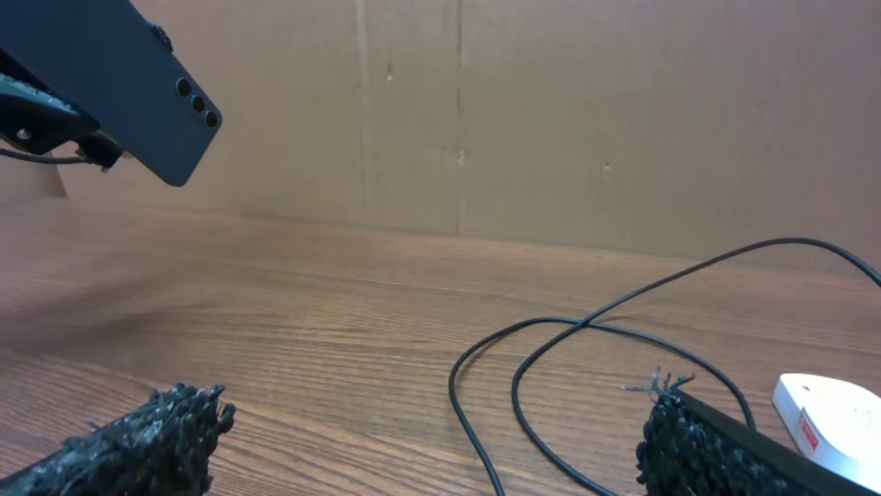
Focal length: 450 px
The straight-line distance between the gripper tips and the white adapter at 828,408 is 0.349 meters.
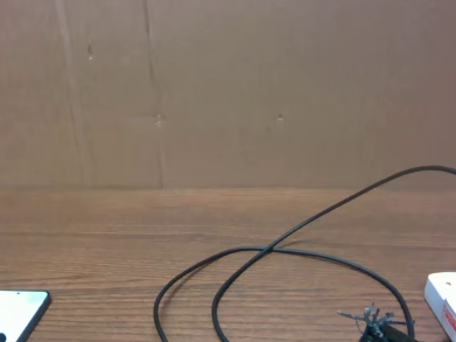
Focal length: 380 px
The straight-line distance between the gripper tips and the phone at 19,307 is 0.345 meters.
